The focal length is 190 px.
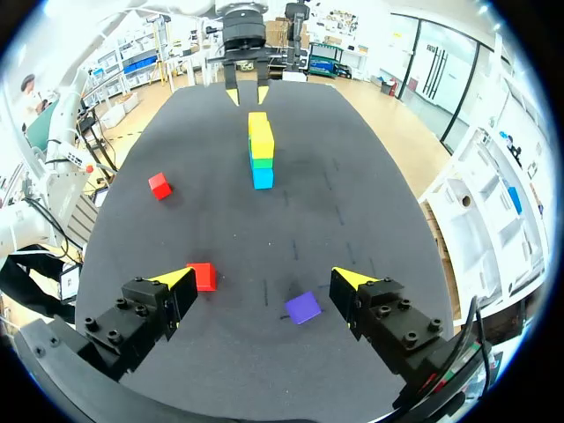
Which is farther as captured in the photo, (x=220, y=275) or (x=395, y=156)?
(x=395, y=156)

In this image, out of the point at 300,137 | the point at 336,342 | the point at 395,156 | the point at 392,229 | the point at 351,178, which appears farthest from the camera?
the point at 395,156

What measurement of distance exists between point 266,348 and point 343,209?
0.24 m

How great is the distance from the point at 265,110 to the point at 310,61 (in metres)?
3.81

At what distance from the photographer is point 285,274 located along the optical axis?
232 millimetres

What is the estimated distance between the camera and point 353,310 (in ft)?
0.23

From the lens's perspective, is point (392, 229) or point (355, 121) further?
point (355, 121)

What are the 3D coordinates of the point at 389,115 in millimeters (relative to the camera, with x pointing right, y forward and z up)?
(1976, 2351, 1504)

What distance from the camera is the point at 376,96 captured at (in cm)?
282.0

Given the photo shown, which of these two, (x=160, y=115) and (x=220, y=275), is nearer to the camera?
(x=220, y=275)

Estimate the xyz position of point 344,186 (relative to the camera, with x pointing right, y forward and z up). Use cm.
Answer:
(13.6, 32.5, 3.6)

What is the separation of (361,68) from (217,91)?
15.624ft

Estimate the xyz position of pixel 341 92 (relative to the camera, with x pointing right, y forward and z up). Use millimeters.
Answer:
(1243, 2657, 1995)

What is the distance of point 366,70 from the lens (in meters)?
3.31

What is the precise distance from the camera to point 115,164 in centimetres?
143.5

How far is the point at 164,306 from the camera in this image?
0.07m

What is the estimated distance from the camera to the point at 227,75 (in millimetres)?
271

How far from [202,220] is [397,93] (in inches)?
196.10

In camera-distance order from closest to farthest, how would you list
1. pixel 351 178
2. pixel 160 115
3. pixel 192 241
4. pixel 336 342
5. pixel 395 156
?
pixel 336 342 < pixel 192 241 < pixel 351 178 < pixel 160 115 < pixel 395 156

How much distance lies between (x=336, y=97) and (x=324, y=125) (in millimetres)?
263

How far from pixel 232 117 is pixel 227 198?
0.898 feet

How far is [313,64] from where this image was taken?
305.8 centimetres

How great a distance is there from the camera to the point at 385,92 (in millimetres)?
3123
